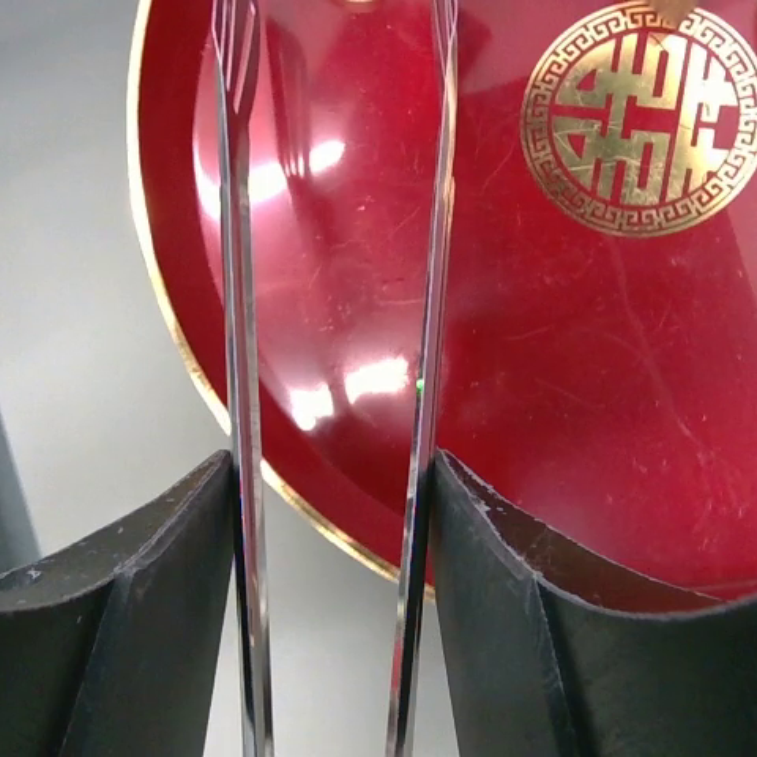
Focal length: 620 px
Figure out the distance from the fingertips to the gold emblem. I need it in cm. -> 14.0
